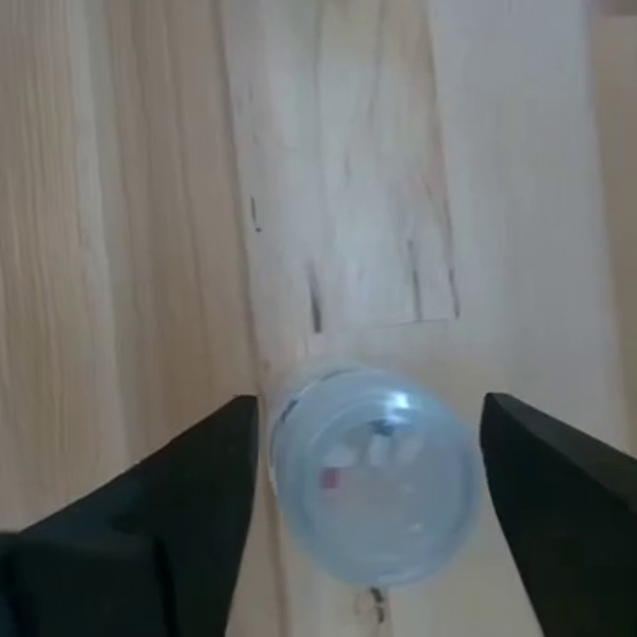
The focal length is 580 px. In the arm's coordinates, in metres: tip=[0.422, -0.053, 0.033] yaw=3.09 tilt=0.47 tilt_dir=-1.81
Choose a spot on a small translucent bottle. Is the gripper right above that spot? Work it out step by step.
Small translucent bottle: pixel (377, 473)
Spot straight below the gripper: (372, 419)
Gap right in the picture ≈ -0.004 m
Gap up in the picture ≈ -0.006 m
Picture right, in the arm's axes = (cos(yaw), sin(yaw)) = (cos(3.09), sin(3.09)) = (-0.999, 0.052)
Picture up, in the arm's axes = (-sin(yaw), cos(yaw)) = (-0.052, -0.999)
Move = gap right × picture right + gap up × picture up = -0.004 × (-0.999, 0.052) + (-0.006) × (-0.052, -0.999) = (0.004, 0.006) m
New position = tip + move = (0.422, -0.053) + (0.004, 0.006) = (0.426, -0.047) m
Length of the move = √(0.004² + 0.006²) = 0.007 m
Lined up (within 0.02 m)? 0.007 < 0.02, so yes
